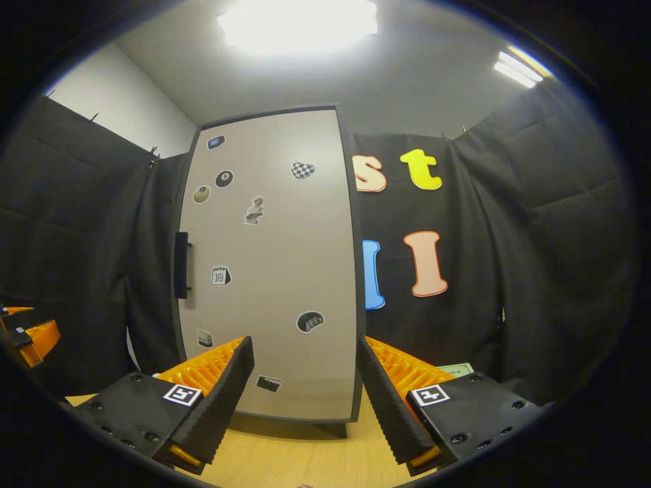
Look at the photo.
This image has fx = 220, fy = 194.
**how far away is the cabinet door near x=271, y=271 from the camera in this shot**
36.4 cm from the camera.

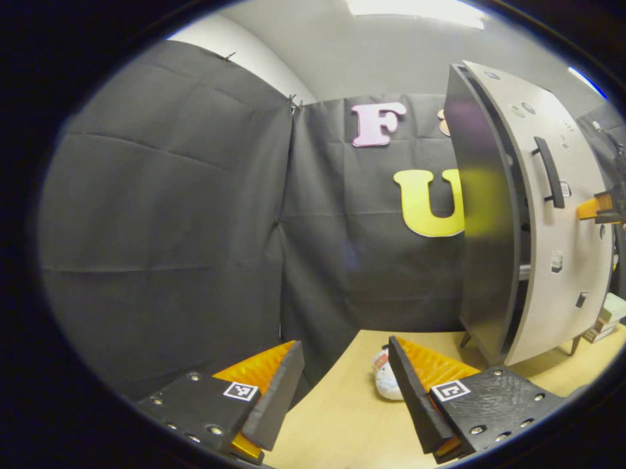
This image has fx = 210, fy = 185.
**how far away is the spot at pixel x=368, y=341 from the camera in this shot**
70.2 cm from the camera.

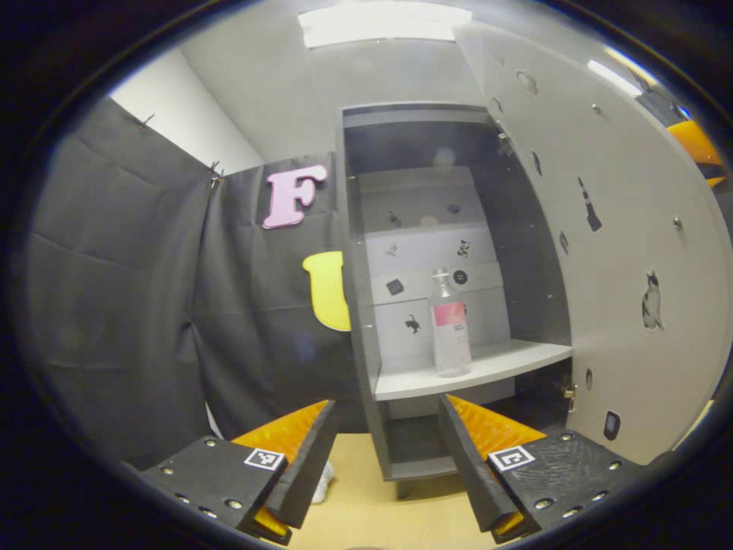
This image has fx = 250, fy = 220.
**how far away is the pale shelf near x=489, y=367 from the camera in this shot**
37.1 cm from the camera.

